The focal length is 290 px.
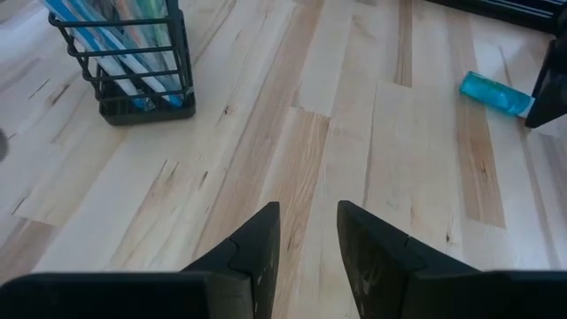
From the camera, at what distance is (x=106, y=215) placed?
21.8cm

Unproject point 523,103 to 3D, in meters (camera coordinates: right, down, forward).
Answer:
(0.264, -0.066, 0.315)

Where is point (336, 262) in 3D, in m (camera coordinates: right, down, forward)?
(0.039, 0.078, 0.222)

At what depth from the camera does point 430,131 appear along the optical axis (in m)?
0.306

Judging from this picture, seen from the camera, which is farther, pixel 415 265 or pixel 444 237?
pixel 444 237

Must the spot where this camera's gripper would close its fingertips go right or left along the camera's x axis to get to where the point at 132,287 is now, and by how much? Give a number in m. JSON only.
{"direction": "left", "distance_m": 0.029}

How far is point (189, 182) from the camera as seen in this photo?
24.1cm

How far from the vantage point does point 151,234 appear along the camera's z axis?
0.216 metres

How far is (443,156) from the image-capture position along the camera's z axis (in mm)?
290

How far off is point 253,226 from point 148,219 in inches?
6.79

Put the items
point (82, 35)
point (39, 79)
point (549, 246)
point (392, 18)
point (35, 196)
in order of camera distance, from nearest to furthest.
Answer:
point (82, 35), point (35, 196), point (549, 246), point (39, 79), point (392, 18)

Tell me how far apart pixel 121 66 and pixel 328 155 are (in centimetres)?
18.7

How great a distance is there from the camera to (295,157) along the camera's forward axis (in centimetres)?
26.7

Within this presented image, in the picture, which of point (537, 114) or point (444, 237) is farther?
point (537, 114)

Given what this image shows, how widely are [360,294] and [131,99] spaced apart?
0.791 ft

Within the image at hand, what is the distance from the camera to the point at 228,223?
0.746ft

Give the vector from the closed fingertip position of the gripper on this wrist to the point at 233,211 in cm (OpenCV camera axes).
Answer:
(-5.2, 2.1, 12.4)

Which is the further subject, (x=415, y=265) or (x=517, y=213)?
(x=517, y=213)

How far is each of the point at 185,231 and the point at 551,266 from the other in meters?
0.307

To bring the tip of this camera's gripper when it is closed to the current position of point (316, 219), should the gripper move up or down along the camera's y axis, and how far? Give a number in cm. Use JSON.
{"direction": "down", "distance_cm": 2.8}

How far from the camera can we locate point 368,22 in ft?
1.306

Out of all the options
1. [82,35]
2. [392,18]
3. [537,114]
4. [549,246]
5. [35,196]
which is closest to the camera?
[82,35]

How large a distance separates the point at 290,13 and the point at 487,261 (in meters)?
0.359

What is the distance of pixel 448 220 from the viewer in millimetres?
254

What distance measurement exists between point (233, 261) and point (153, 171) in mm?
207

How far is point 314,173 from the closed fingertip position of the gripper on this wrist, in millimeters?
153

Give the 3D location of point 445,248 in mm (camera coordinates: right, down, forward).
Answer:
(134, 72, 239)
